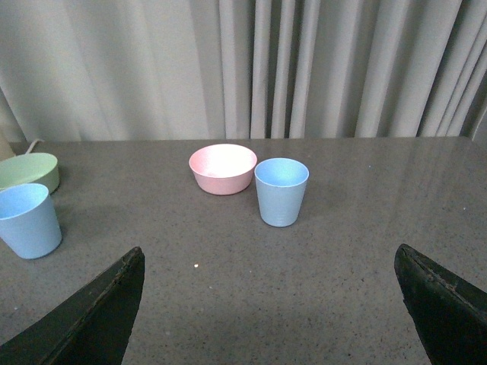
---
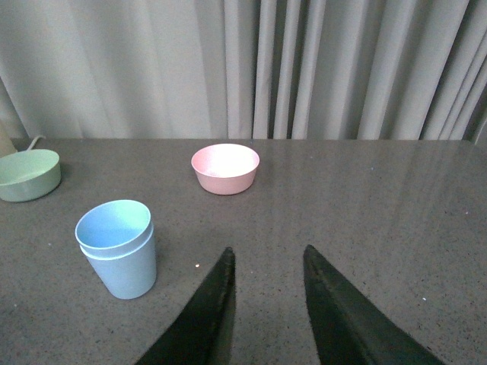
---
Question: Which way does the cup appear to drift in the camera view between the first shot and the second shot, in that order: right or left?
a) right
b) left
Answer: b

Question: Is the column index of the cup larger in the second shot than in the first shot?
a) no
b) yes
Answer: a

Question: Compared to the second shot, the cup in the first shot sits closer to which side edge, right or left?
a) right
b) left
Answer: a

